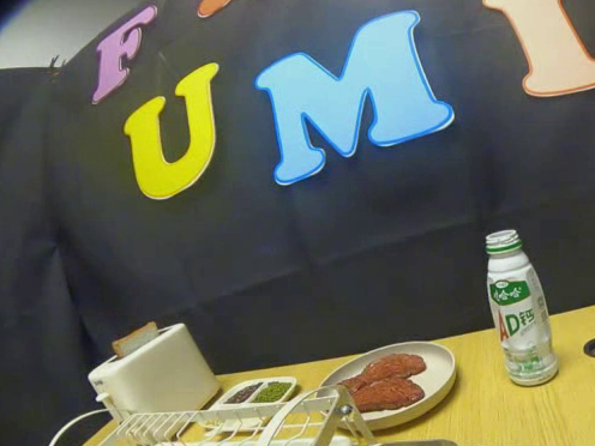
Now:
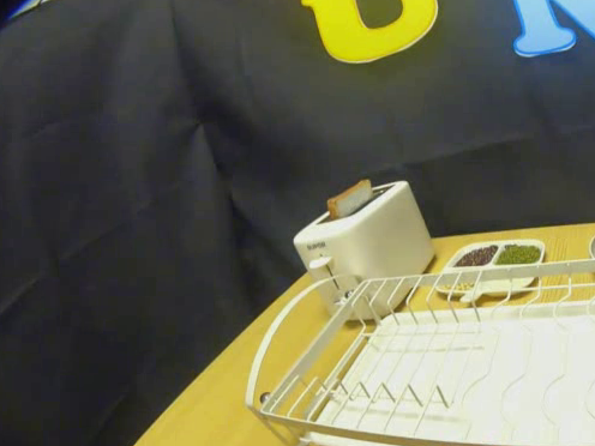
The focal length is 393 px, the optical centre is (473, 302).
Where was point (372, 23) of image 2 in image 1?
[169, 156]
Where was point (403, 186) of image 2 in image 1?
[179, 328]
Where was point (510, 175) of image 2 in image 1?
[280, 308]
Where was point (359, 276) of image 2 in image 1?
[130, 410]
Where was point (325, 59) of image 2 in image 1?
[138, 193]
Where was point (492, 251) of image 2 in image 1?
[257, 387]
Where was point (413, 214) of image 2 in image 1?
[190, 354]
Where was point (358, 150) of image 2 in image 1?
[163, 288]
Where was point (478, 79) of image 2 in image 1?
[245, 213]
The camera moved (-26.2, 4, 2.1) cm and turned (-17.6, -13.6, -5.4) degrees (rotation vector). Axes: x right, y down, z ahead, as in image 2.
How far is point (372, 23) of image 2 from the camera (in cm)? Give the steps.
Match in image 1: (169, 156)
Lens distortion: too large to triangulate
Depth by eye: about 57.3 cm
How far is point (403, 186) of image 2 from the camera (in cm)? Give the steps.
Match in image 1: (179, 328)
Lens distortion: too large to triangulate
Depth by eye: about 62.2 cm
